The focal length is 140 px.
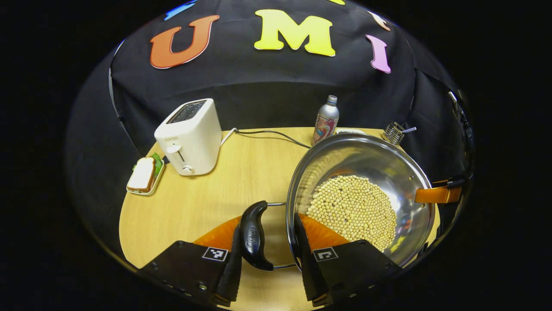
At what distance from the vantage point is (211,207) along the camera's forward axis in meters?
0.264

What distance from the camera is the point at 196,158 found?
0.920 ft

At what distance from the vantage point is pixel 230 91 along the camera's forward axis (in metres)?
0.448

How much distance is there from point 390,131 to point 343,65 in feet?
1.287

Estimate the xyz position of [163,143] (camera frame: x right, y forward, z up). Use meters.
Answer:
(-0.241, 0.223, 0.037)

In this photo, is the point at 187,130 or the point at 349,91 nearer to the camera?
the point at 187,130

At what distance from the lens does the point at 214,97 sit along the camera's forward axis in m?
0.448

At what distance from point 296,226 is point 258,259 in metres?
0.047

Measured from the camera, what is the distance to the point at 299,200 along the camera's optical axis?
0.158 meters

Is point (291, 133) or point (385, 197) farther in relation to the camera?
point (291, 133)

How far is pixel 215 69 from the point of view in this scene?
0.370m

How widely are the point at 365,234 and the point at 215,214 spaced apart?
279mm

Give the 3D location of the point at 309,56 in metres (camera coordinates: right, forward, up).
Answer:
(0.137, 0.394, 0.459)

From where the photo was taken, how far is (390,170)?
188 mm

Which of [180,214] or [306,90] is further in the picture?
[306,90]

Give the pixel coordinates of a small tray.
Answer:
[156, 182]

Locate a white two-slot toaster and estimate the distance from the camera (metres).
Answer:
(188,137), 0.238 metres

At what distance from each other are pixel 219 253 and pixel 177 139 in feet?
0.855

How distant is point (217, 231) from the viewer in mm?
96
